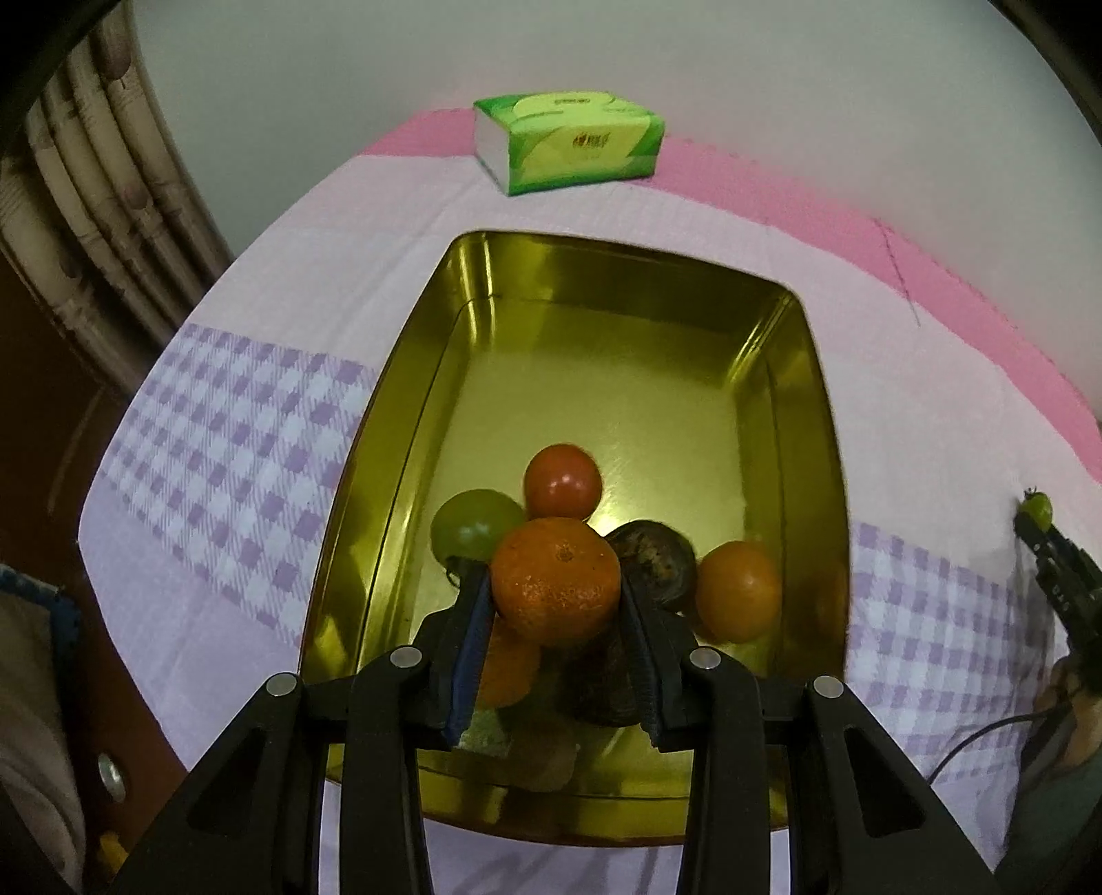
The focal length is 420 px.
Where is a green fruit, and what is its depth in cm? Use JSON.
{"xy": [472, 520], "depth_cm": 13.8}
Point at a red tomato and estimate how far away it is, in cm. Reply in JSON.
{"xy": [562, 480], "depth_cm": 15.0}
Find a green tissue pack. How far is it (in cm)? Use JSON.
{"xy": [569, 140], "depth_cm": 23.8}
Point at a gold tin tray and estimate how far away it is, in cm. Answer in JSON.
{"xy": [793, 359], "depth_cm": 17.4}
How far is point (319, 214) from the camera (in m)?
0.268
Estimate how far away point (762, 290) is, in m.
0.178
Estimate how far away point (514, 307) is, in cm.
21.6
